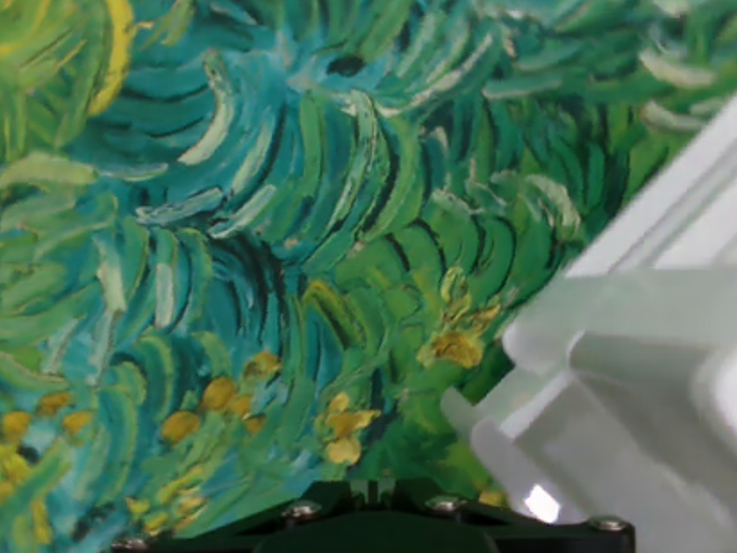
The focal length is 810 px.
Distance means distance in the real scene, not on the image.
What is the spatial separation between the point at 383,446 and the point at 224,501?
7.2 cm

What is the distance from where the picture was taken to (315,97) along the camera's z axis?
0.352 metres

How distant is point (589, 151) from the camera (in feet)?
1.170

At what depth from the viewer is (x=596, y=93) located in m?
0.358

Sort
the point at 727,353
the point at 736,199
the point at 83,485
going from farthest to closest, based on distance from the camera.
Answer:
1. the point at 83,485
2. the point at 736,199
3. the point at 727,353

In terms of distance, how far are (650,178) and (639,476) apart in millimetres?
131

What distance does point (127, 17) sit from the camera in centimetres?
35.0

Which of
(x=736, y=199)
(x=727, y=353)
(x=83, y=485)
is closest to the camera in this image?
(x=727, y=353)

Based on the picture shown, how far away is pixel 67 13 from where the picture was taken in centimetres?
34.8

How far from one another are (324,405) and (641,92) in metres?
0.196

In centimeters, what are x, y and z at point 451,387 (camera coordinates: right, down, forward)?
(3.6, 4.8, 35.0)

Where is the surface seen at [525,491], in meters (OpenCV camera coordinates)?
(0.067, 0.092, 0.343)

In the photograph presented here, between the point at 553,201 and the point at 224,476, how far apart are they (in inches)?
7.34

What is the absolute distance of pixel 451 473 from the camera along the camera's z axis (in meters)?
0.352

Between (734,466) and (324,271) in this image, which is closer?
(734,466)

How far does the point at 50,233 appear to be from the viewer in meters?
0.346

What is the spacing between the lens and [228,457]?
346mm

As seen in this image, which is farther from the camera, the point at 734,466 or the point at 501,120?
the point at 501,120

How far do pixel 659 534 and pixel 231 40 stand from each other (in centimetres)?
28.2

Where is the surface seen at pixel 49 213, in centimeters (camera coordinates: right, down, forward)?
(-13.5, -2.7, 34.6)

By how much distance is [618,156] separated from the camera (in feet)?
1.173

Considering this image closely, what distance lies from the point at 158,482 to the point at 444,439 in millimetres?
124
